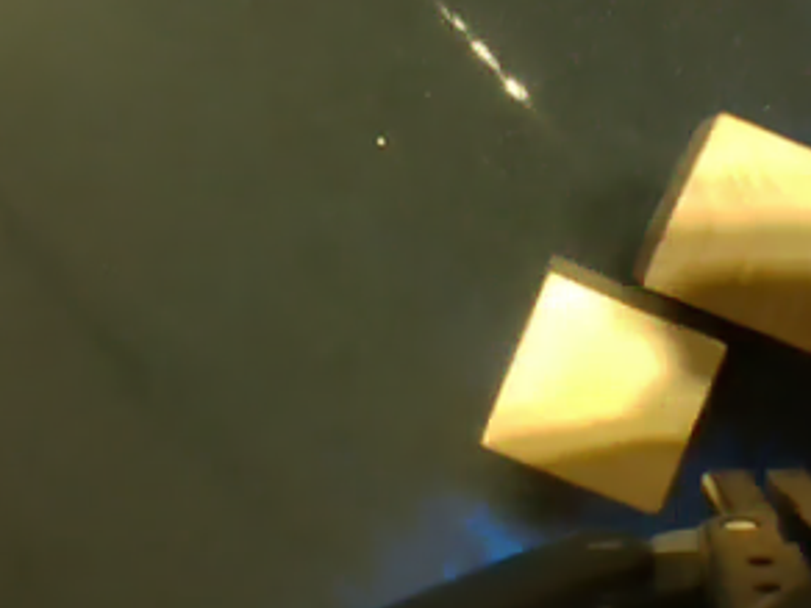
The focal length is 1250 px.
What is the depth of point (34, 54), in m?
0.371
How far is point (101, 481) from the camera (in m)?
0.376
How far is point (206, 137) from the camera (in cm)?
37.1
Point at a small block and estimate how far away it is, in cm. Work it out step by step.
Position in the image: (609, 370)
Opposite edges: (518, 352), (693, 424)
Span in the image = √((693 - 518)² + (424 - 352)²) = 189 px
Real span ≈ 4.9 cm
Depth = focal length · real span / span in the image = 1250 · 4.9 / 189 = 32.4 cm
